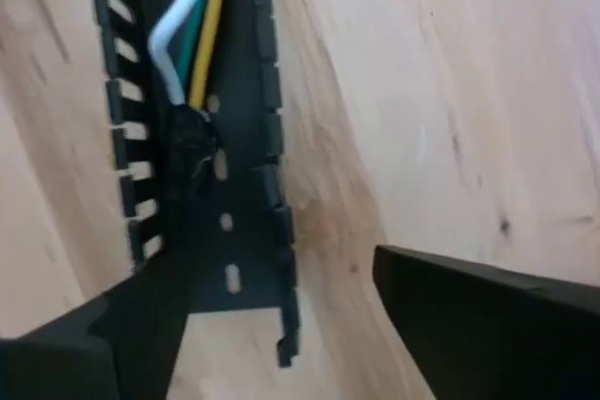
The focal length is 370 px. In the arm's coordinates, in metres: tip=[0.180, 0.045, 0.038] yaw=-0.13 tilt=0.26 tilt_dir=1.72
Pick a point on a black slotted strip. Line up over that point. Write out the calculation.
Black slotted strip: at (246, 160)
Going straight down, the gripper lands at: (281, 232)
Gap right in the image ≈ -0.014 m
Gap up in the image ≈ 0.028 m
Image right, in the arm's axes = (cos(yaw), sin(yaw)) = (cos(-0.13), sin(-0.13)) = (0.992, -0.130)
Image up, in the arm's axes = (-sin(yaw), cos(yaw)) = (0.130, 0.992)
Move = gap right × image right + gap up × image up = -0.014 × (0.992, -0.130) + 0.028 × (0.130, 0.992) = (-0.010, 0.030) m
Goal = tip + move = (0.180, 0.045) + (-0.010, 0.030) = (0.170, 0.075) m
Distance to move = √((-0.010)² + 0.030²) = 0.032 m
Lined up before the move (within 0.02 m)? 0.032 ≥ 0.02, so no
